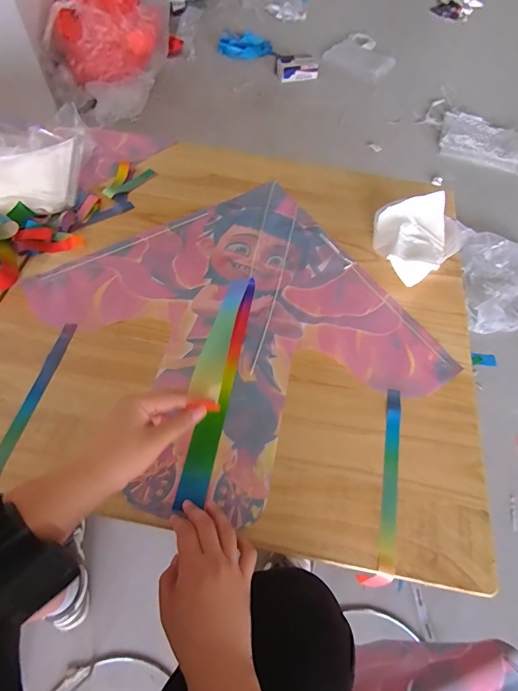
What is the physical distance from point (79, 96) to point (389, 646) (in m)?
2.100

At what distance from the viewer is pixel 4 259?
63.9 centimetres

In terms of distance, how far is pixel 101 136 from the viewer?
0.796 metres

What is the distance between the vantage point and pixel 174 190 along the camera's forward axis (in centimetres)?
76.3

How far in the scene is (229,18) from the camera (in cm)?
209.7

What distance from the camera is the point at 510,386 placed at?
1.110 m

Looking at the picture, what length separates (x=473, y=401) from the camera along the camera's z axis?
1.867ft

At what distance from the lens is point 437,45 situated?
204.8 centimetres

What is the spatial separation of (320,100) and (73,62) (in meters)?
1.078

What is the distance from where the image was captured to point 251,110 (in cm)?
181.5

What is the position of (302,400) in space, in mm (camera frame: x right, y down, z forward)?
(64, 81, 559)

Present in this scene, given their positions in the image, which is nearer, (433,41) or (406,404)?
(406,404)

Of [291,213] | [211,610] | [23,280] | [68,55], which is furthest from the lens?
[68,55]

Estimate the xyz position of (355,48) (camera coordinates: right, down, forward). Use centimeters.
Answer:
(51.7, -159.7, 202.2)

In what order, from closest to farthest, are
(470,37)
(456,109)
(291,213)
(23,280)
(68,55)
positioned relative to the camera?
(23,280) → (291,213) → (68,55) → (456,109) → (470,37)

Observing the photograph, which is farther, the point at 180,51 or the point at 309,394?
the point at 180,51

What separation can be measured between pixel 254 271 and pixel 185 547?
0.445m

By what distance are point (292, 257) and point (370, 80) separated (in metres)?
1.735

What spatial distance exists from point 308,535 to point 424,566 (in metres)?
0.144

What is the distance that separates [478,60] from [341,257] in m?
2.002

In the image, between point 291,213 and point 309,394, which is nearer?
point 309,394

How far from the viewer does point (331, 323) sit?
2.061ft

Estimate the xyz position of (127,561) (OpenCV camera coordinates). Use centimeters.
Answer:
(-31.1, 50.9, 88.8)
